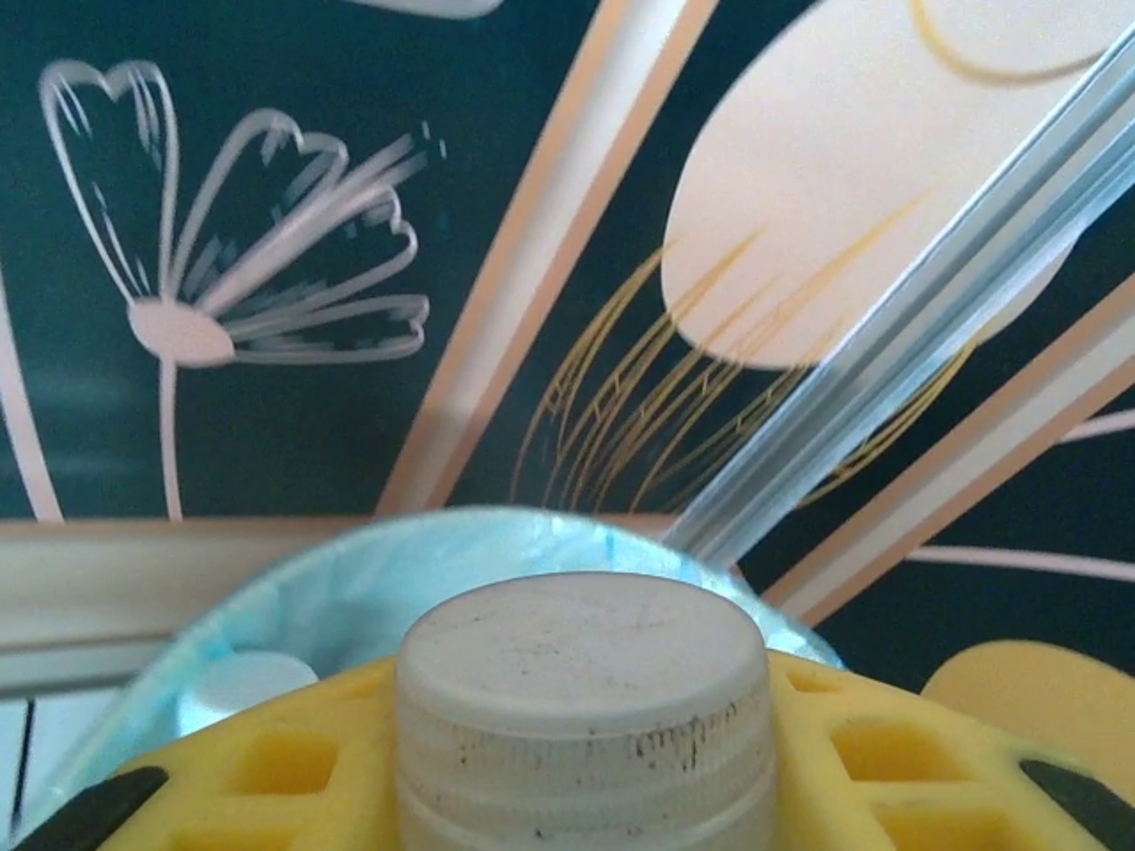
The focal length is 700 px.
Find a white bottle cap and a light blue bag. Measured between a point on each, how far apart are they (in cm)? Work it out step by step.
White bottle cap: pixel (242, 681), depth ≈ 16.5 cm
Light blue bag: pixel (337, 607), depth ≈ 20.9 cm
Gap in the image plane ≈ 1.1 cm
Depth gap = 20.9 - 16.5 = 4.4 cm
Distance = √(gap in the image plane² + depth gap²) = √(1.1² + 4.4²) = 4.5 cm
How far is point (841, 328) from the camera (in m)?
0.438
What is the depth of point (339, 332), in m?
0.316
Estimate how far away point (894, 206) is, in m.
0.368
